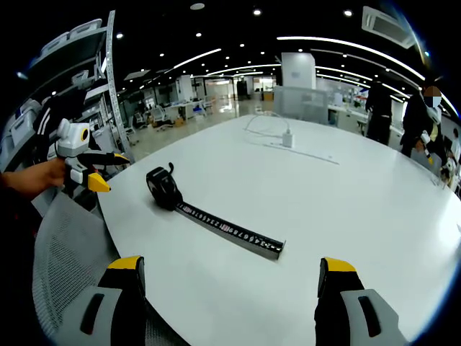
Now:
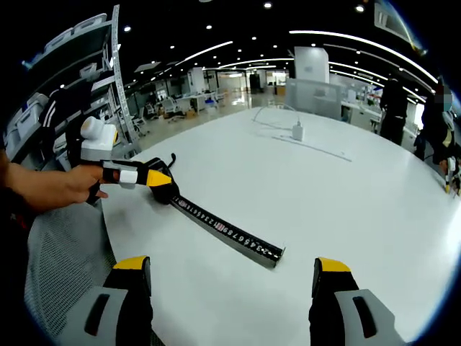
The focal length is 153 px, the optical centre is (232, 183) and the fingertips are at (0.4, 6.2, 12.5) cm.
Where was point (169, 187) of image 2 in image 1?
[173, 195]
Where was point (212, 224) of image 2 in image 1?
[218, 226]
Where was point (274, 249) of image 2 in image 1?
[276, 243]
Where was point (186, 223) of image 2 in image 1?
[191, 226]
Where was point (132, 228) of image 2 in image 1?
[137, 233]
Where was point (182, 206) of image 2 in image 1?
[187, 212]
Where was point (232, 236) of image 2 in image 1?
[237, 235]
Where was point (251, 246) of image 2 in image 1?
[256, 242]
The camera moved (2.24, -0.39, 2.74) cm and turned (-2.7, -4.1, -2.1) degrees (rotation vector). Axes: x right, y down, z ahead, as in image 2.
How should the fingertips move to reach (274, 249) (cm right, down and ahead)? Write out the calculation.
Match in image 1: (276, 243)
Lens distortion: small
Without the rotation = (276, 243) rotated by (2.7, 4.1, 2.1) degrees = (285, 238)
Parallax in x = 285 - 274 = 11 px
Pixels from centre = 285 - 232 = 53 px
Depth = (focal length · move right - pixels from centre · move ahead) / parallax = (153 · 2.24 - 53 · 2.74) / 11 = (342.72 - 145.22) / 11 = 197.5 / 11 = 18.0 cm
Right of the camera ≈ 5.4 cm
Down from the camera ≈ 8.6 cm
From the fingertips = (right, down, depth) - fingertips = (5.4, 8.6, 18.0) - (0.4, 6.2, 12.5) = (5.0, 2.4, 5.5) cm
Between the fingers? no
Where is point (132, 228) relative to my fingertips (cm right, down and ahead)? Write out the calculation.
Match in image 1: (137, 233)
Lens distortion: too large to triangulate
Depth by eye ≈ 24.7 cm
Right of the camera ≈ -20.0 cm
Down from the camera ≈ 8.9 cm
From the fingertips = (right, down, depth) - fingertips = (-20.0, 8.9, 24.7) - (0.4, 6.2, 12.5) = (-20.4, 2.7, 12.2) cm
Between the fingers? no
